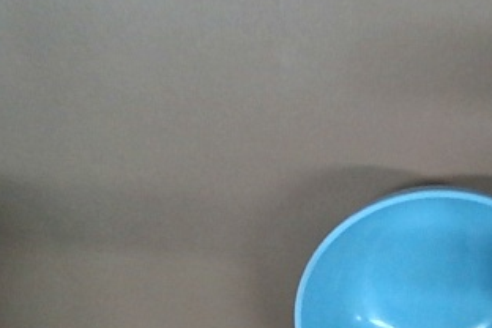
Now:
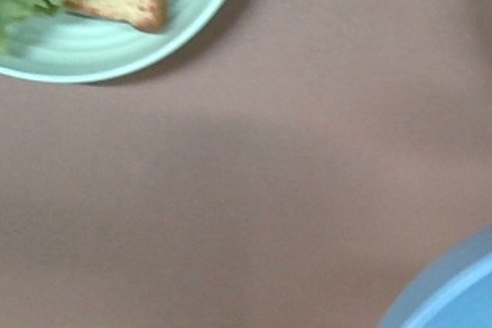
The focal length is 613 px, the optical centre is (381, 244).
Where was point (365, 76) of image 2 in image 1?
out of view
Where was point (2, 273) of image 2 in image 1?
[145, 179]
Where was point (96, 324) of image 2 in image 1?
[243, 232]
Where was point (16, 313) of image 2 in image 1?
[160, 222]
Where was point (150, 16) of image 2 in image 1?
out of view
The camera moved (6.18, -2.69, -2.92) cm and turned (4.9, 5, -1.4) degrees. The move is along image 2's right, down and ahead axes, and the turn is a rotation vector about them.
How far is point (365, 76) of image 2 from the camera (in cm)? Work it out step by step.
In image 1: out of view, so can't triangulate
Depth by eye ≈ 31.8 cm
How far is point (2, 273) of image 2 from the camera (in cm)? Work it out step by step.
In image 1: (145, 179)
Lens distortion: too large to triangulate
Depth by eye ≈ 34.5 cm
